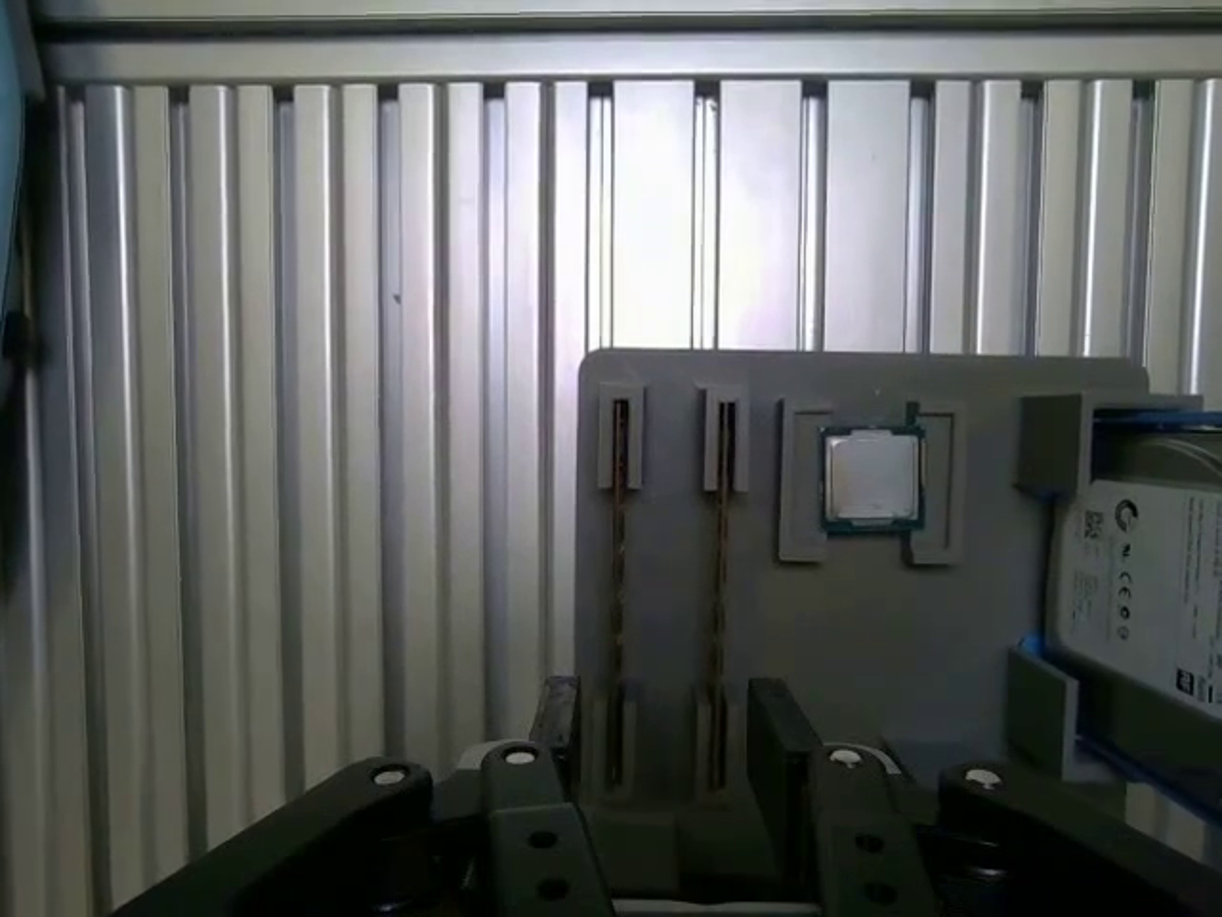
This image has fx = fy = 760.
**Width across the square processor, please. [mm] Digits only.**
35

